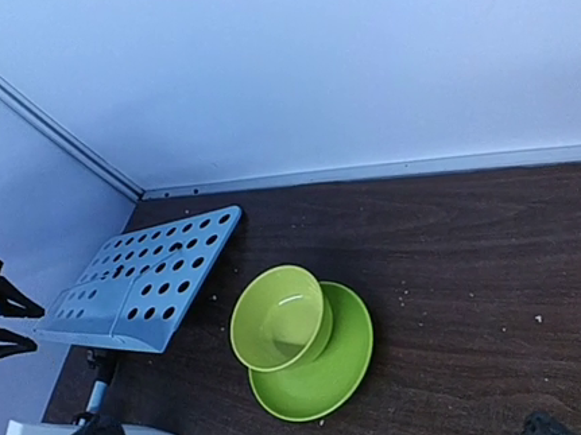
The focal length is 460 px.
From the camera, how far is pixel (23, 274)?
Answer:
Looks like 78.2cm.
What's the depth to pixel (502, 171)?
Answer:
44.3cm or so.
Guess how far pixel (260, 158) is from the lens.
Answer:
I'd estimate 66.2cm.
Determine whether pixel (580, 74) is positioned at a distance of less than 21cm from the camera. True or false?
Answer:
false
